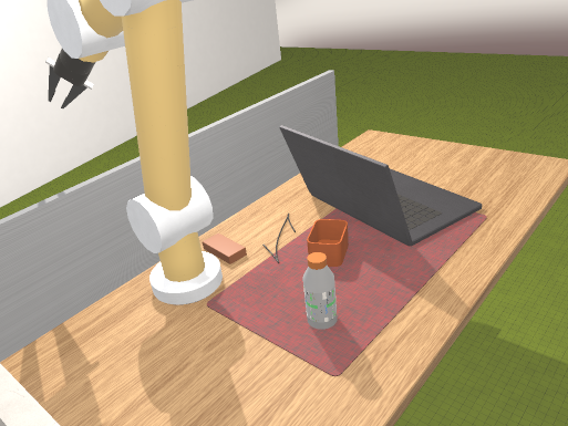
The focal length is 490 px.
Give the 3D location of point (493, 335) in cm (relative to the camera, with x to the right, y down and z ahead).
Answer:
(71.4, 42.2, 171.4)

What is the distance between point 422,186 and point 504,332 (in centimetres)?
82.6

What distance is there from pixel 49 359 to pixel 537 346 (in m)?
1.501

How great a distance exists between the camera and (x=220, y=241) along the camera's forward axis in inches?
41.83

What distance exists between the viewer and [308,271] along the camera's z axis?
0.785m

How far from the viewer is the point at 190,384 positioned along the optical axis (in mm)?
743

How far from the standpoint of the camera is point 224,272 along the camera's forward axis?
3.263ft

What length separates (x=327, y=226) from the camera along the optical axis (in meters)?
1.037

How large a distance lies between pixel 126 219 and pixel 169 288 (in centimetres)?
28.7

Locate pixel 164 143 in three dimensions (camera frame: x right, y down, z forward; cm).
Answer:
(-18.6, -10.7, 75.7)

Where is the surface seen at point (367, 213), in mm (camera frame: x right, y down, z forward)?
(174, 1, 1056)

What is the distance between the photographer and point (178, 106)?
737 mm

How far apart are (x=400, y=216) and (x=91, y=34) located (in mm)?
625

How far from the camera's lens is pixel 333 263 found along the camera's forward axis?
967 mm

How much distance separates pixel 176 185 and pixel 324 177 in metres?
0.398

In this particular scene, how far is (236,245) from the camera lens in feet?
3.425

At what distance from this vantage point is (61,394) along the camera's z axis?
29.51 inches

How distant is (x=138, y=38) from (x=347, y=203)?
1.956 ft
